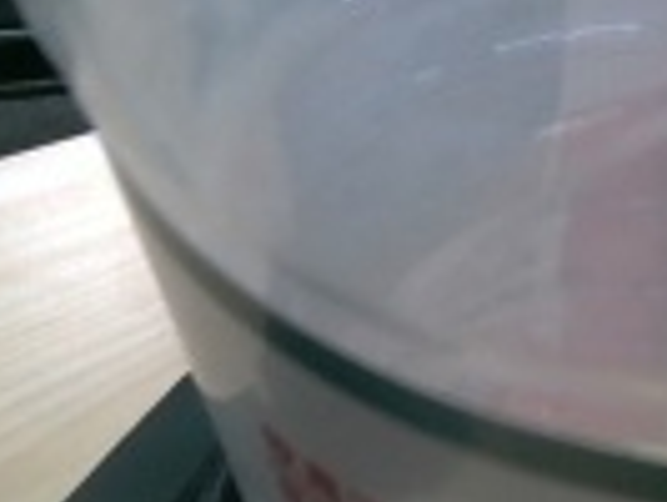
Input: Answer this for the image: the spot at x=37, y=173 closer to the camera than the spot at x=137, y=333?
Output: no
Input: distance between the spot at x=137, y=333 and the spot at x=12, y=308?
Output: 1.2 inches
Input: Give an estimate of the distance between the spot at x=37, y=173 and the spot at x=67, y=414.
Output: 3.7 inches
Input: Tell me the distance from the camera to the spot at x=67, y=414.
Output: 10.3 inches
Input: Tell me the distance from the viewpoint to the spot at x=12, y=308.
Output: 11.4 inches
